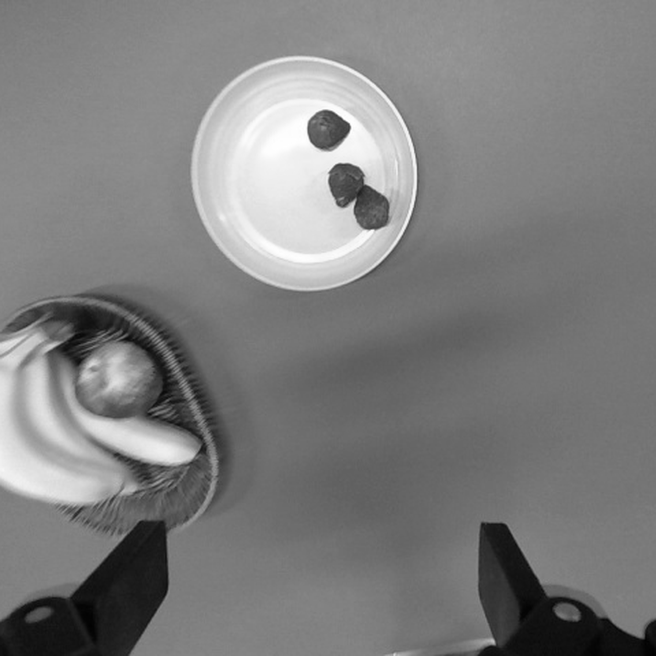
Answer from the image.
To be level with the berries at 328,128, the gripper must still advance 30.1 cm.
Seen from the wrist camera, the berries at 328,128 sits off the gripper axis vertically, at 20.9 cm up.
